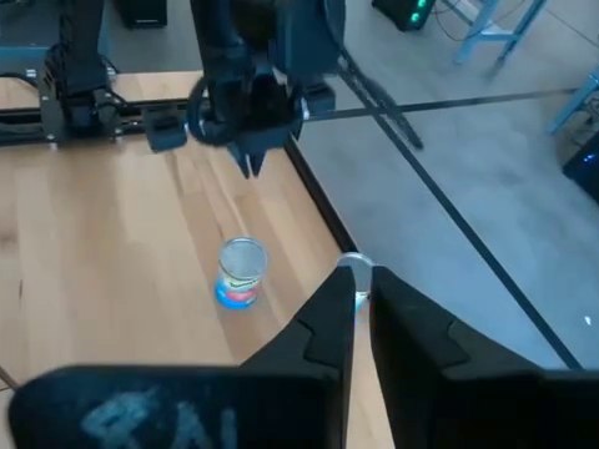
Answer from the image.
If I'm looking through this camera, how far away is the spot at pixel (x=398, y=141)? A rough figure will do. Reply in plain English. The camera sees the spot at pixel (x=398, y=141) at a depth of 2.4 m.
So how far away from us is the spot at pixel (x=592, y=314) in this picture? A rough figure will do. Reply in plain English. Measured from the camera, the spot at pixel (x=592, y=314) is 1.9 m away.
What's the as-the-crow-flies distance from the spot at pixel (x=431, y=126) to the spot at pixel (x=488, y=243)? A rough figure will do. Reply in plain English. In the real scene, the spot at pixel (x=431, y=126) and the spot at pixel (x=488, y=243) are separated by 0.9 m, point to point.
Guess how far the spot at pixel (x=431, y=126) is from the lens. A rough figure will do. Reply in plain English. The spot at pixel (x=431, y=126) lies at roughly 2.6 m from the camera.
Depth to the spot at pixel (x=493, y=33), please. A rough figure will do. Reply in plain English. Seen from the camera, the spot at pixel (x=493, y=33) lies at a depth of 3.2 m.
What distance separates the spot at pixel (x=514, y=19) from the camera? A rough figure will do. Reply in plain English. The spot at pixel (x=514, y=19) is at a depth of 3.7 m.
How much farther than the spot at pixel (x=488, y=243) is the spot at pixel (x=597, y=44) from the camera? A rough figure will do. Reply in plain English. The depth of the spot at pixel (x=597, y=44) exceeds that of the spot at pixel (x=488, y=243) by 2.2 m.
